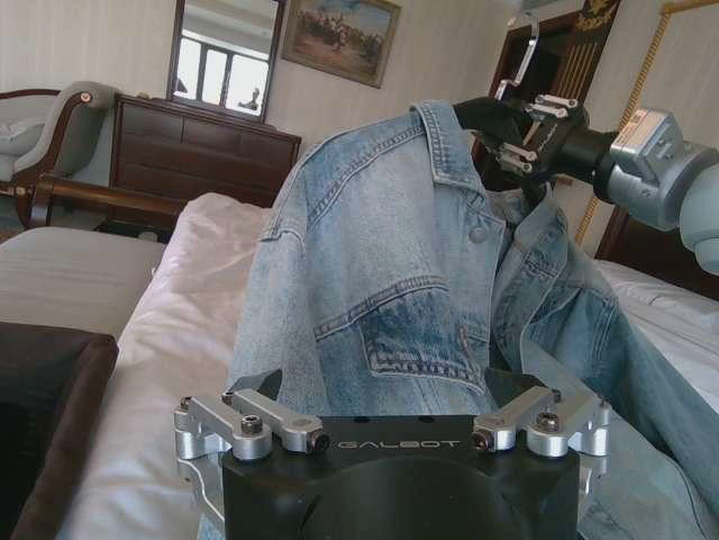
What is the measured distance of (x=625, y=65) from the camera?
96.94 inches

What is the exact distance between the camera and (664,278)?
2.10m

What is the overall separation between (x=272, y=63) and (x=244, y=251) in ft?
8.77

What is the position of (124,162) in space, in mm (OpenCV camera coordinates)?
(-1529, -743, 2827)

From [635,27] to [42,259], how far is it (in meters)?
3.00

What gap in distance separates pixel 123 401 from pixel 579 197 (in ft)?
9.07

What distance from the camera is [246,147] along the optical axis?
299.0cm

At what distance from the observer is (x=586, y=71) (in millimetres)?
2694

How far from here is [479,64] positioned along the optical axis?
143.07 inches

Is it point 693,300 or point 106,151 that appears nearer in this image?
point 693,300

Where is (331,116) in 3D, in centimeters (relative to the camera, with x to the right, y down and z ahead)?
(-23.7, -127.6, 349.1)

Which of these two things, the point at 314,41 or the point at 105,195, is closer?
the point at 105,195

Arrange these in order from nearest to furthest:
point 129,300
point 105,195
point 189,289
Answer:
point 189,289
point 129,300
point 105,195

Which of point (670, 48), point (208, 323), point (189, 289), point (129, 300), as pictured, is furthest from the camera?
point (670, 48)

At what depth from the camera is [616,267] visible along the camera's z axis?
81.40 inches

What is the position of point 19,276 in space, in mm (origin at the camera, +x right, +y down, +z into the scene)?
(-831, -5, 1066)

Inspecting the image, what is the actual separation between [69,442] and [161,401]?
9.8cm

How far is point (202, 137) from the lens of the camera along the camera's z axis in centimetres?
290.1

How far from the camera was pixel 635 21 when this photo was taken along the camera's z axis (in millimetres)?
2432

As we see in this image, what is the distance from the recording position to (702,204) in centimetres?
34.4

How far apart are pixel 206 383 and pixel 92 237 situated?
45.63 inches

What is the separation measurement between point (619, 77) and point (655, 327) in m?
1.98

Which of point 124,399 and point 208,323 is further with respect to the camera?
point 208,323
